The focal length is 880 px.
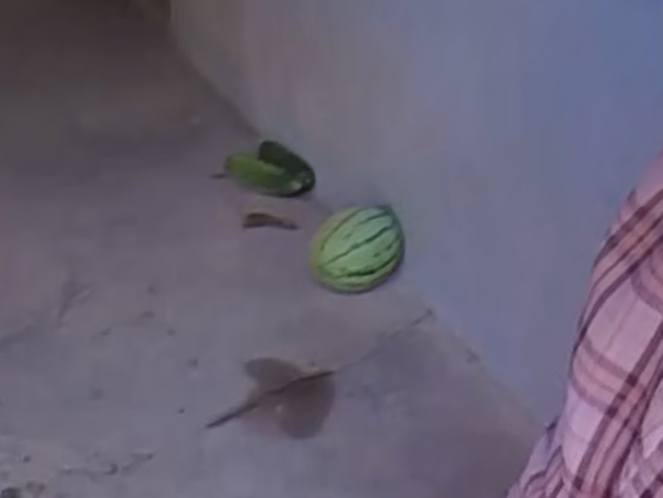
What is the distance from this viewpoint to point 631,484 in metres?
0.28

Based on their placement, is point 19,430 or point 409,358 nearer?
point 19,430

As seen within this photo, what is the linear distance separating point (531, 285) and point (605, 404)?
112.5 cm

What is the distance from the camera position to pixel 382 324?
4.674ft

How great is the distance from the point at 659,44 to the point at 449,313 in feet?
1.72

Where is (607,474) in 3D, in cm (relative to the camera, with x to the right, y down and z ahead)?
(9.9, 8.1, 31.3)

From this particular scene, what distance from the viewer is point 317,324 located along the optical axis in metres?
1.43

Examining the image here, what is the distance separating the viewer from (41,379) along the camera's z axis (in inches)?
49.35

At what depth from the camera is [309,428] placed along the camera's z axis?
1.21 metres

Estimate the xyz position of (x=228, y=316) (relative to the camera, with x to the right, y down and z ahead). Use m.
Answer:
(-0.170, 0.112, 1.463)

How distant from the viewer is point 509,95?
1.21m

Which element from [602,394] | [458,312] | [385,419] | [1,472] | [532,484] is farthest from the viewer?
[458,312]

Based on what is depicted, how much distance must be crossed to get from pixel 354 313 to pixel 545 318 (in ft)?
1.03

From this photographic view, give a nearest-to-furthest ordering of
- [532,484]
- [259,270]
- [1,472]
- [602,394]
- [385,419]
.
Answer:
1. [602,394]
2. [532,484]
3. [1,472]
4. [385,419]
5. [259,270]

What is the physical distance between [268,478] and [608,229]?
645 mm

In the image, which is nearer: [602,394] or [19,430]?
[602,394]

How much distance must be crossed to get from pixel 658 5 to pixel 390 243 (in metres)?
0.57

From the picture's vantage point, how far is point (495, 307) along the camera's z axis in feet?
4.64

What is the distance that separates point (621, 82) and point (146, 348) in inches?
31.76

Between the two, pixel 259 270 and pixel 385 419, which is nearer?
pixel 385 419

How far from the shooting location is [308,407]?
1247 millimetres

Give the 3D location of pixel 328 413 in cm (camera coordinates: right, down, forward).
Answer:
(-0.4, 23.2, 123.6)

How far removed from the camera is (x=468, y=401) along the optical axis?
125.2 cm
